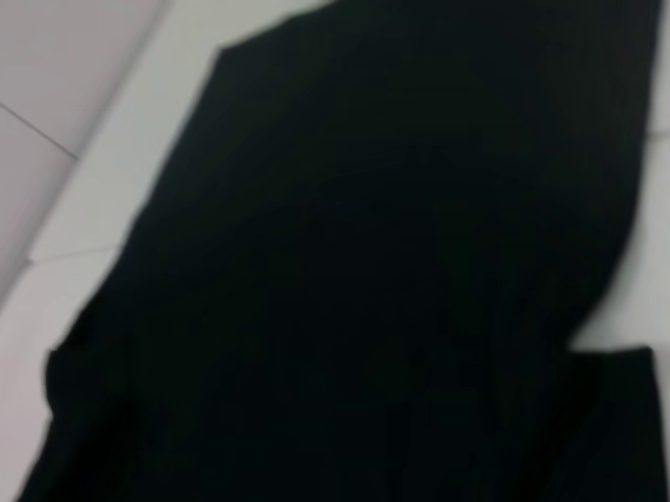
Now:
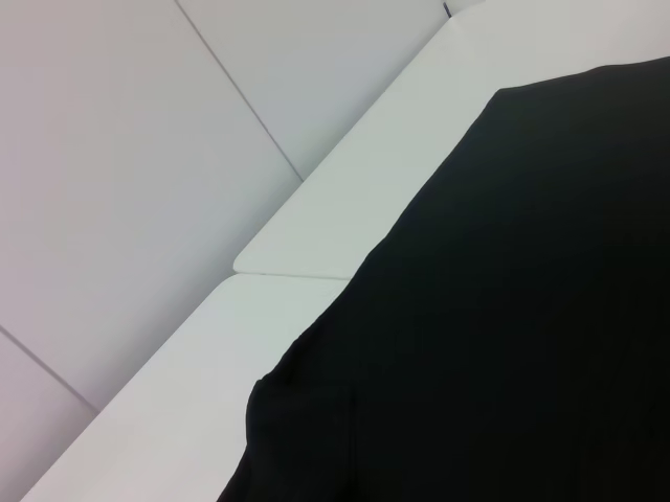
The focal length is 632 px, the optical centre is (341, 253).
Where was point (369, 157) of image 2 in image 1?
[126, 127]
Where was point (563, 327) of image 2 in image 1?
[259, 246]
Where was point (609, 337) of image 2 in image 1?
[284, 245]
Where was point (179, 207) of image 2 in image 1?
out of view
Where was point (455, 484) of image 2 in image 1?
[197, 380]
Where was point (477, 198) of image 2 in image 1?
[206, 151]
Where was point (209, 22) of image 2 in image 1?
out of view
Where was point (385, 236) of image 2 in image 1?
[143, 201]
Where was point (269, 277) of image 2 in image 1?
[59, 259]
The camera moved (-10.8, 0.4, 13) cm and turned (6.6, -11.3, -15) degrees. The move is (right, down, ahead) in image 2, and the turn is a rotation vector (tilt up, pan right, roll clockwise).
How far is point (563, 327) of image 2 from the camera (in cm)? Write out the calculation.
In image 1: (259, 246)
Lens distortion: small
With the camera's turn undone = (259, 246) rotated by (-6.6, 11.3, 15) degrees = (378, 314)
Parallax in x = 378 - 563 = -185 px
Pixels from centre = 378 - 341 = 37 px
Depth = (focal length × move right - pixels from centre × move ahead) / parallax = (632 × (-10.8) - 37 × 13) / (-185) = (-6825.6 - 481) / (-185) = -7306.6 / (-185) = 39.5 cm
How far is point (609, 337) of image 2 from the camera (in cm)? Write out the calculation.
In image 1: (284, 245)
Lens distortion: small
With the camera's turn undone = (284, 245) rotated by (-6.6, 11.3, 15) degrees = (402, 319)
Parallax in x = 402 - 609 = -207 px
Pixels from centre = 402 - 341 = 61 px
Depth = (focal length × move right - pixels from centre × move ahead) / parallax = (632 × (-10.8) - 61 × 13) / (-207) = (-6825.6 - 793) / (-207) = -7618.6 / (-207) = 36.8 cm
